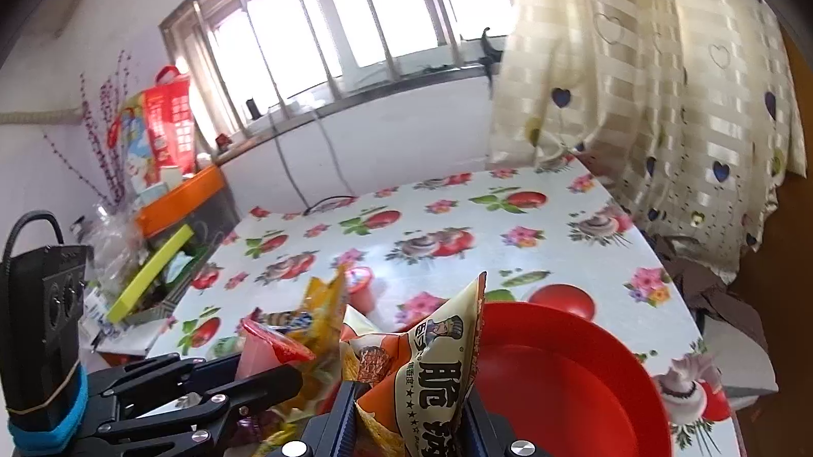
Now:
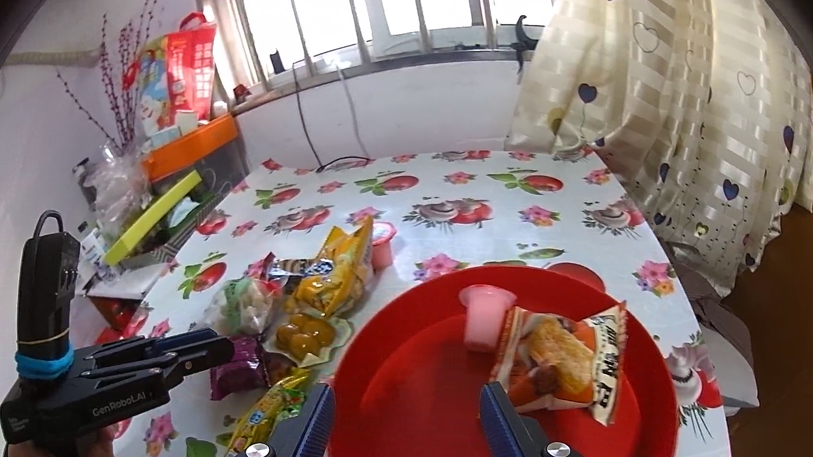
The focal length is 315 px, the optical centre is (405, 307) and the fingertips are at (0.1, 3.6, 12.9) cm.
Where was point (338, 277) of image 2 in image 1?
[315, 331]
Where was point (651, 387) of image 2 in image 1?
[643, 410]
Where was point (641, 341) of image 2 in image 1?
[629, 363]
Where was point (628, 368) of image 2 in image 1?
[620, 392]
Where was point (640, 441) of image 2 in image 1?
out of view
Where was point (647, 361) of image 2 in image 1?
[636, 384]
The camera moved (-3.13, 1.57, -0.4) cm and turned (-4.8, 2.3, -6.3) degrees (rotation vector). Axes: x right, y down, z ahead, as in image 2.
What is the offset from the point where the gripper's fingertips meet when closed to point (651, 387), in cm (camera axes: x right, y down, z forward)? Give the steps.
Match in image 1: (643, 410)
Lens distortion: too large to triangulate
Depth: about 16.0 cm
Right of the camera: about 16.7 cm
Down from the camera: about 5.4 cm
Offset = (right, down, depth) - fingertips = (16.7, 5.4, 16.0) - (0.1, 3.6, 12.9) = (16.6, 1.8, 3.1) cm
Between the fingers? no
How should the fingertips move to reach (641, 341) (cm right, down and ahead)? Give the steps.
Match in image 1: (629, 363)
Lens distortion: too large to triangulate
Depth: about 17.1 cm
Right of the camera: about 16.2 cm
Down from the camera: about 2.4 cm
Offset = (right, down, depth) - fingertips = (16.2, 2.4, 17.1) - (0.1, 3.6, 12.9) = (16.1, -1.2, 4.2) cm
Between the fingers? no
